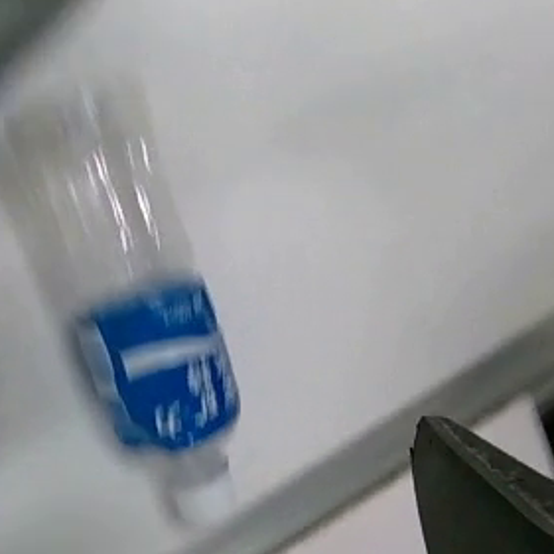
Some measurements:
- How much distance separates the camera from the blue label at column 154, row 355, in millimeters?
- The camera is 332 mm from the blue label at column 154, row 355.
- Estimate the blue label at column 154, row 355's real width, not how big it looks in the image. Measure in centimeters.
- 6.0 cm wide.
